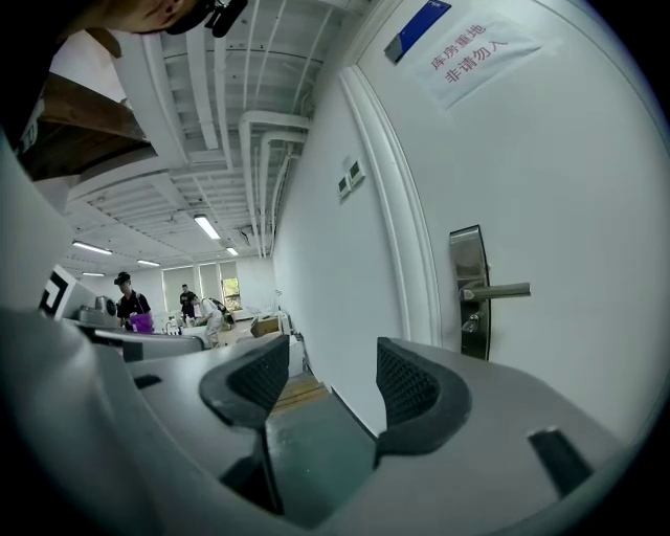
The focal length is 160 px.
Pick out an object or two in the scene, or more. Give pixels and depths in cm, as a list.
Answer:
- key (470, 325): 27.2 cm

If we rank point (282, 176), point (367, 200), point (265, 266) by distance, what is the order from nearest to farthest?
point (367, 200) < point (282, 176) < point (265, 266)

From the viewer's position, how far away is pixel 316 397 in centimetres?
122.7

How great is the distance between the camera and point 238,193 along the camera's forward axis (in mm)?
2080

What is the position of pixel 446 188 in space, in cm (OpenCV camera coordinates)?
(26.0, -17.2, 30.2)

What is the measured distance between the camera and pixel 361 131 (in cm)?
48.6

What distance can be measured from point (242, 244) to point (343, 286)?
380.9cm

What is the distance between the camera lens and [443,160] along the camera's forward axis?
0.290 meters

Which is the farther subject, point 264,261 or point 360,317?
point 264,261

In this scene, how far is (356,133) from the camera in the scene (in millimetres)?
550

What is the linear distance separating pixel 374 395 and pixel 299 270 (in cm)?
135.2

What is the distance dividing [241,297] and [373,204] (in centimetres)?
450.6

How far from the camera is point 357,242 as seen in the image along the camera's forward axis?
0.668 meters

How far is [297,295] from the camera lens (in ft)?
6.544

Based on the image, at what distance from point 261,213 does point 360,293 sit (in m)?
2.241

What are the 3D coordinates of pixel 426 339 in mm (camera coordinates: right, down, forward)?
(259, 218, 382)

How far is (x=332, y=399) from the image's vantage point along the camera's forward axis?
45.30 inches

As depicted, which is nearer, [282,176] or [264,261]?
[282,176]
